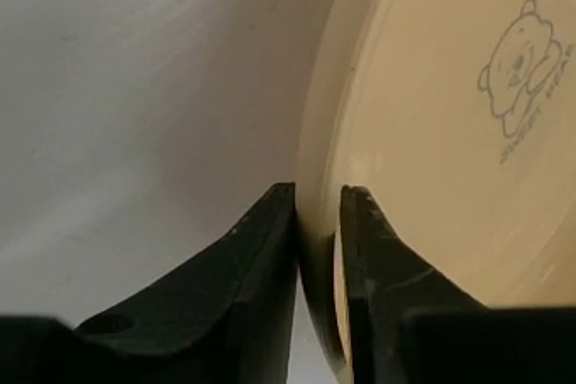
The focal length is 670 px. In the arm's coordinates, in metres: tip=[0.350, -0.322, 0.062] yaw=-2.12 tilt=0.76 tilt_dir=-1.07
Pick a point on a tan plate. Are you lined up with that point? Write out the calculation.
Tan plate: at (524, 41)
Where the gripper would land if lowered straight down: (250, 146)
Error right in the picture ≈ 0.086 m
Error up in the picture ≈ 0.027 m
Picture right, in the arm's axes = (cos(yaw), sin(yaw)) = (cos(-2.12), sin(-2.12)) = (-0.522, -0.853)
Picture up, in the arm's axes = (-sin(yaw), cos(yaw)) = (0.853, -0.522)
Move = error right × picture right + error up × picture up = 0.086 × (-0.522, -0.853) + 0.027 × (0.853, -0.522) = (-0.022, -0.087) m
Target = tip + move = (0.350, -0.322) + (-0.022, -0.087) = (0.328, -0.409) m
Distance to move = √((-0.022)² + (-0.087)²) = 0.090 m
Lined up (within 0.02 m)? 0.090 ≥ 0.02, so no
